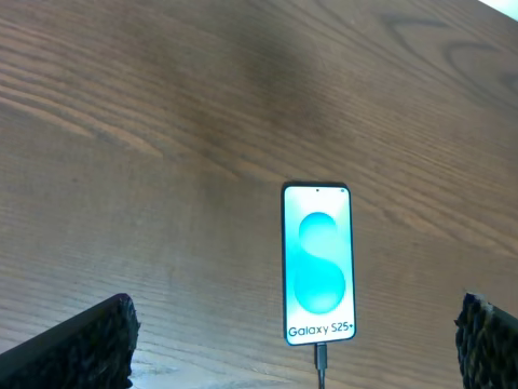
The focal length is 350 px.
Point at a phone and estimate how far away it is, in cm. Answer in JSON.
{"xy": [316, 201], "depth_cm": 36.5}
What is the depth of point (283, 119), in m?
0.37
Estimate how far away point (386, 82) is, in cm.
42.6
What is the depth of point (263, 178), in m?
0.36
